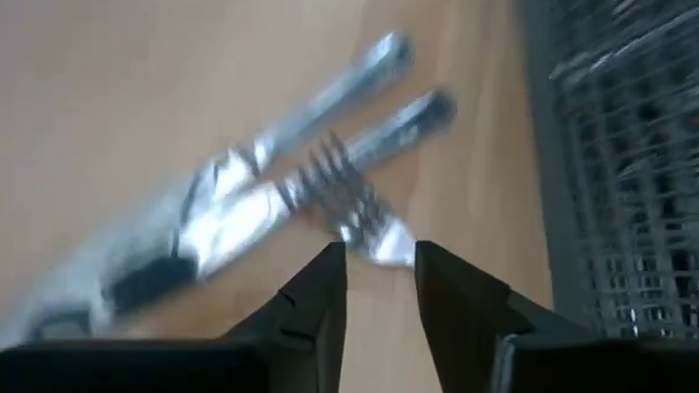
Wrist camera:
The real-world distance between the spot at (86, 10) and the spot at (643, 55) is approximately 24.8 centimeters.
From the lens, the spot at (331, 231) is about 17.7 centimeters away.
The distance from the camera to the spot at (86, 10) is 15.2 centimeters.
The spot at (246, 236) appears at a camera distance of 15.9 centimeters.
